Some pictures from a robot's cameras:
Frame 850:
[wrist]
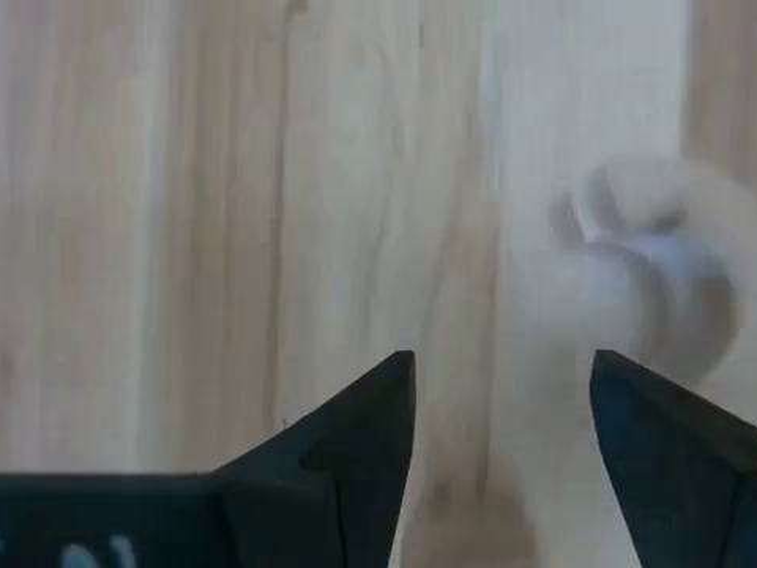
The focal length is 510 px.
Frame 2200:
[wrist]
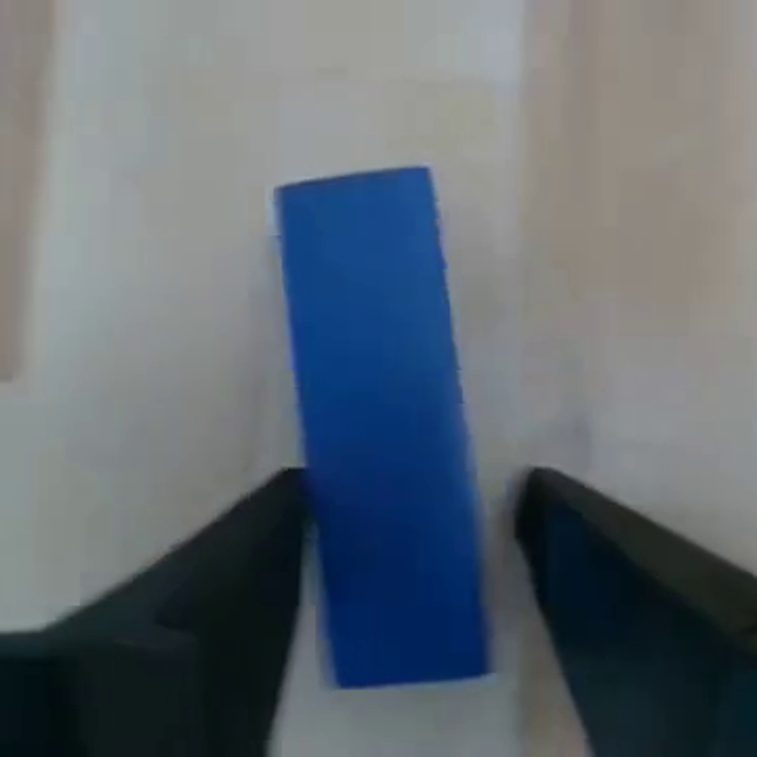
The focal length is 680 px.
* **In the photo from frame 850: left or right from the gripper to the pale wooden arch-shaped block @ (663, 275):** right
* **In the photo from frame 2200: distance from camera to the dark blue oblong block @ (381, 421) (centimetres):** 9.5
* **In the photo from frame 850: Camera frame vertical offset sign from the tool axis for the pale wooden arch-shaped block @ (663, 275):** up
